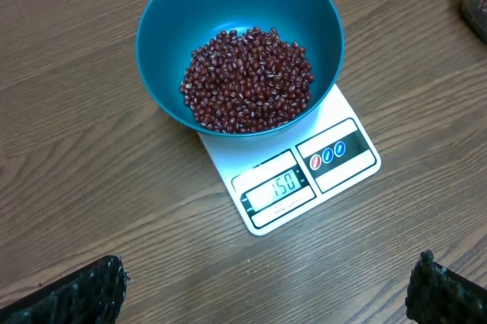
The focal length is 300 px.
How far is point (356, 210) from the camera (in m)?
0.309
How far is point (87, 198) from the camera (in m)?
0.308
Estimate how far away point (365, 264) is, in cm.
29.7
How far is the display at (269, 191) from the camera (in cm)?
29.4
